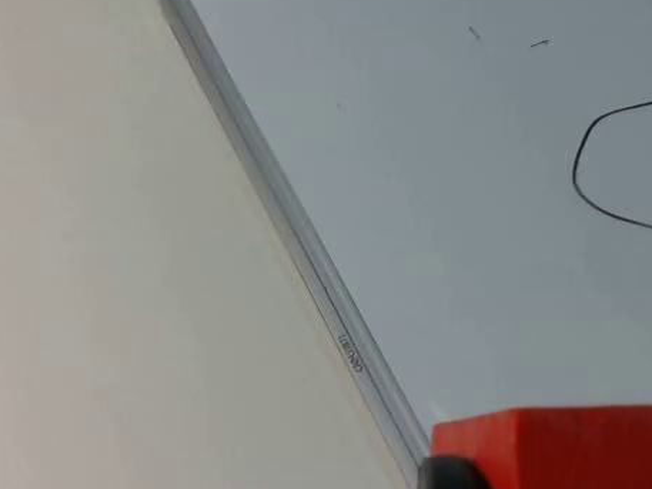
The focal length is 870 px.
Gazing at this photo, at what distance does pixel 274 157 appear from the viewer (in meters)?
0.494

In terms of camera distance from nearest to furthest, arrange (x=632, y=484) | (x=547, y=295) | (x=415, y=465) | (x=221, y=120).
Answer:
(x=632, y=484) → (x=415, y=465) → (x=547, y=295) → (x=221, y=120)

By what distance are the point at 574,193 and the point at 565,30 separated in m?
0.121

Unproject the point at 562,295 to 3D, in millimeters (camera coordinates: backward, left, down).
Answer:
(-444, -121, 26)

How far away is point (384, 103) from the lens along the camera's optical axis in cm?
51.2

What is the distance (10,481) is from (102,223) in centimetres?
14.2

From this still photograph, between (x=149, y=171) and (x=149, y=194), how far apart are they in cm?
1.6

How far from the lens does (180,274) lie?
0.459 m

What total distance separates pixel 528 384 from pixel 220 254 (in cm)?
17.2

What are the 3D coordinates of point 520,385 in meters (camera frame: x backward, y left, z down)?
(-0.419, -0.093, 0.068)

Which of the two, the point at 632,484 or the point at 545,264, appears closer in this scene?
the point at 632,484

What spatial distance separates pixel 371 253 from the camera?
1.507ft

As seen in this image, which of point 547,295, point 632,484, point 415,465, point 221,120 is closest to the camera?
point 632,484

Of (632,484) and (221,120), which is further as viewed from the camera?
(221,120)

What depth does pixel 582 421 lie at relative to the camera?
0.100 metres

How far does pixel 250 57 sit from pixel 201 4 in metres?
0.055

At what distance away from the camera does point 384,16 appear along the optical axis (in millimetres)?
549

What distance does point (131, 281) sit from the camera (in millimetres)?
457

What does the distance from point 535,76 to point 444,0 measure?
0.081 metres

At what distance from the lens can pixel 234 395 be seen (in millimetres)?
423

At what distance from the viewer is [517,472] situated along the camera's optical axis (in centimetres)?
9.9

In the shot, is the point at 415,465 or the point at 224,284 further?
the point at 224,284

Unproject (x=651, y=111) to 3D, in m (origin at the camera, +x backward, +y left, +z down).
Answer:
(-0.505, -0.187, -0.076)
